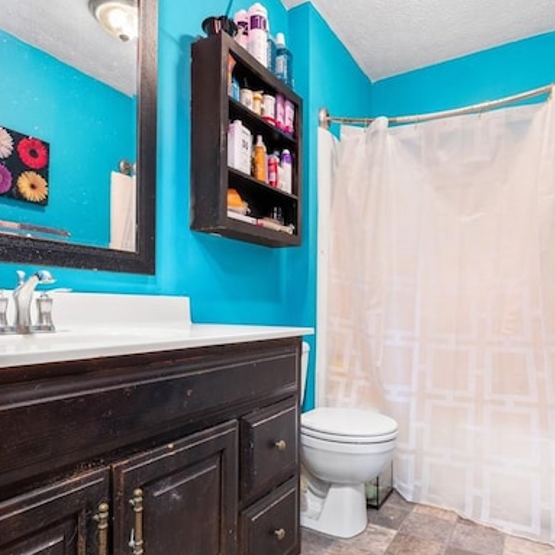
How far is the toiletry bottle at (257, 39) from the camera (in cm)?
166.5
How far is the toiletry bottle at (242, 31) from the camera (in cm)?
166.5
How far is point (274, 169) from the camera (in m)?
1.785
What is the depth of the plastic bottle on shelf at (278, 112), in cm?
178.1
